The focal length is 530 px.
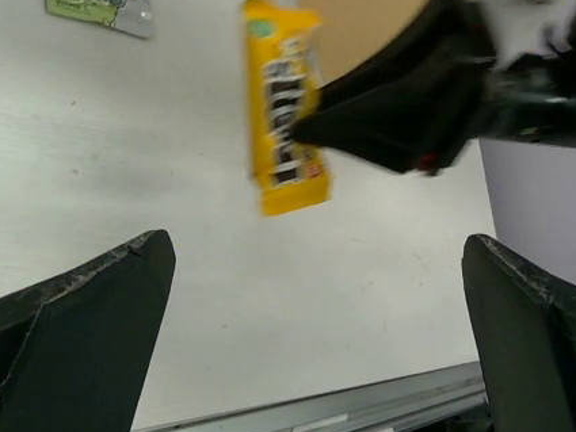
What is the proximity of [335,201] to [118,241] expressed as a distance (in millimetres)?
256

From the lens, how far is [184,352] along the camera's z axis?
17.38 inches

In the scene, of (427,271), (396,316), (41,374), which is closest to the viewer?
(41,374)

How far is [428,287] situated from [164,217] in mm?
377

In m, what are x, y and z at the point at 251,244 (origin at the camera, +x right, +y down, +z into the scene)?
(-0.033, 0.026, 0.509)

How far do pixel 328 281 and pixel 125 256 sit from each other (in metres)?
0.452

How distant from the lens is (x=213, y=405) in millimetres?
448

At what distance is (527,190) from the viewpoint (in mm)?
859

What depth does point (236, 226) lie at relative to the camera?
1.647 feet

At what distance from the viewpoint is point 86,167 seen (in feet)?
1.376

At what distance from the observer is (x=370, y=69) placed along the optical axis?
12.44 inches

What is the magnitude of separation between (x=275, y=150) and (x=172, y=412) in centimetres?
23.0

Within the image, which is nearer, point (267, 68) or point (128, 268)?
point (128, 268)

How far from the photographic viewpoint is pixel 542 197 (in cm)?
84.1

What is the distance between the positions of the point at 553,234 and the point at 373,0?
1.664ft

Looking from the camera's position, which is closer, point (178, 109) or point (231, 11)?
point (178, 109)

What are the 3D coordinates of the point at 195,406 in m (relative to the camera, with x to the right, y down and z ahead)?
(-0.072, 0.151, 0.438)

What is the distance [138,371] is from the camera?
0.434 feet

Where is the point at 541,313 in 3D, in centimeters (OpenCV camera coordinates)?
(4.4, 1.7, 8.9)

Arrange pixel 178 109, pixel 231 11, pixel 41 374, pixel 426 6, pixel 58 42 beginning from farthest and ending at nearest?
pixel 231 11
pixel 178 109
pixel 58 42
pixel 426 6
pixel 41 374

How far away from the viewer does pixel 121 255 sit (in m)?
0.124

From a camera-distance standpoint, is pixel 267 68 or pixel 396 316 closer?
pixel 267 68

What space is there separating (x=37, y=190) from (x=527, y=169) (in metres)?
0.749
